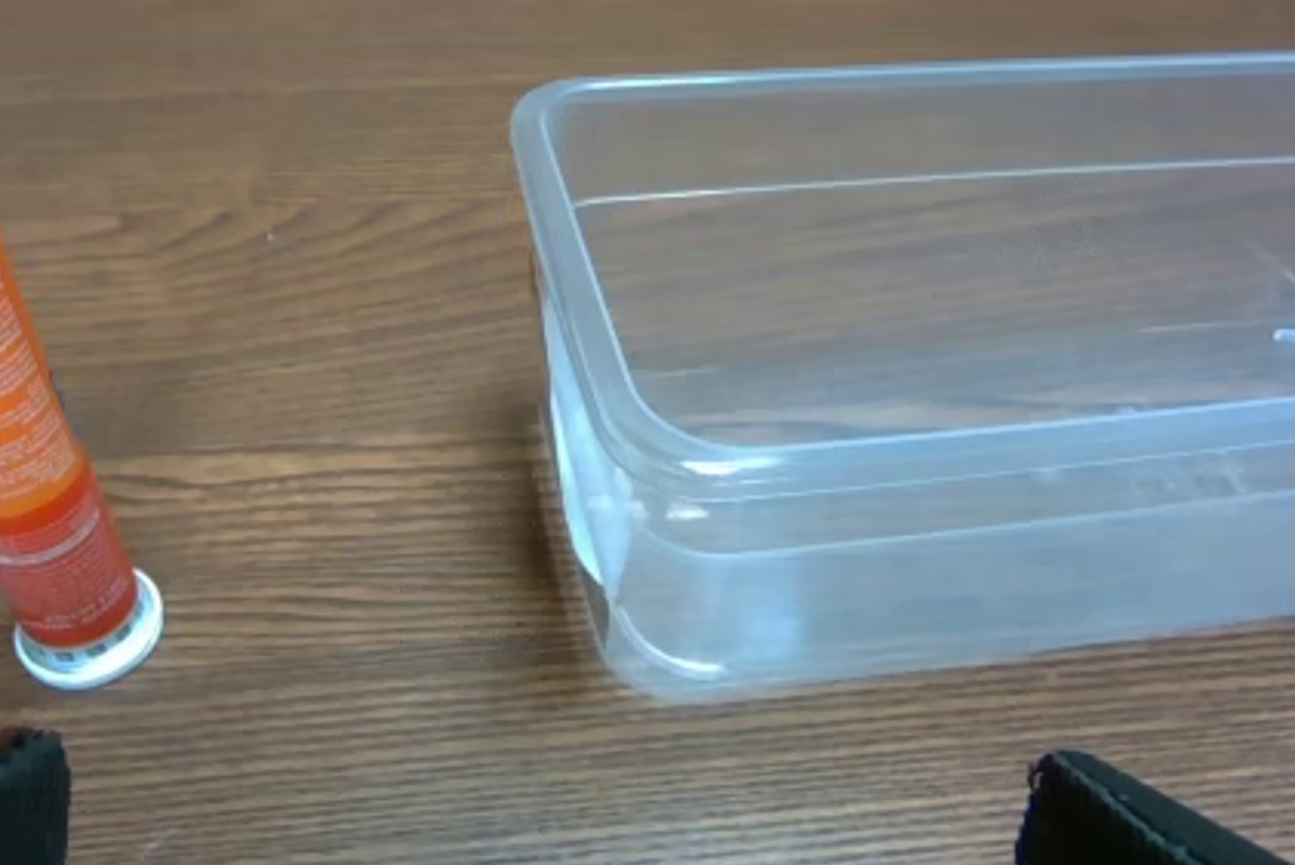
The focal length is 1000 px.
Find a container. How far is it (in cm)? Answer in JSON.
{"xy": [1013, 395], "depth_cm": 32.4}
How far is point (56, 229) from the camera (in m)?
0.358
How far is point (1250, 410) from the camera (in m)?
0.185
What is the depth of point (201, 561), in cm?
26.4
